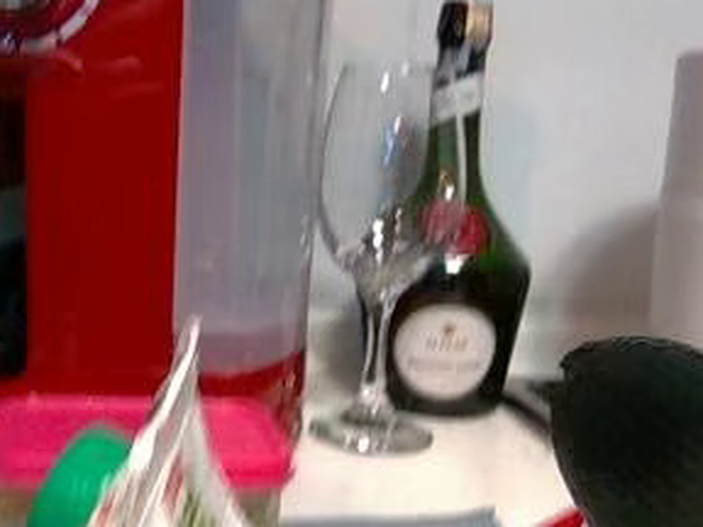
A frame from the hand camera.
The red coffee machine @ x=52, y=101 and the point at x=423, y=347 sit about 25.2 centimeters from each other.
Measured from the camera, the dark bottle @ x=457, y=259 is 56.1 centimeters away.
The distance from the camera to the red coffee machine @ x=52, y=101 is 41.3 centimeters.
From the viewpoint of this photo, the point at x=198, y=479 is 18.7 centimeters away.
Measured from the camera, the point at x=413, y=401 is 56.7 centimeters away.
